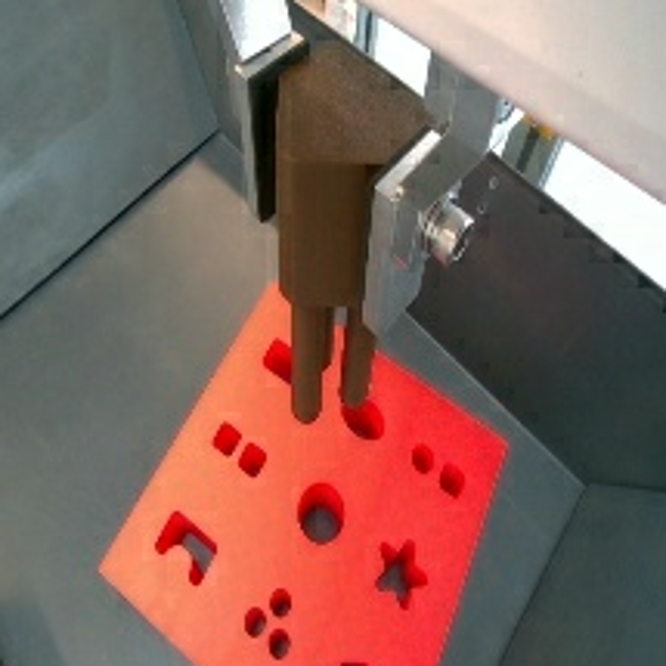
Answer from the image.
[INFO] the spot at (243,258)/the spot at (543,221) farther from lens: The spot at (243,258).
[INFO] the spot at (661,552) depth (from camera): 36cm.
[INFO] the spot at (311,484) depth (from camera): 37cm.
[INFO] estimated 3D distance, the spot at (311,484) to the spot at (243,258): 22cm.
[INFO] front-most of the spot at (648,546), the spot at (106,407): The spot at (648,546).
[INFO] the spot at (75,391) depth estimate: 44cm.
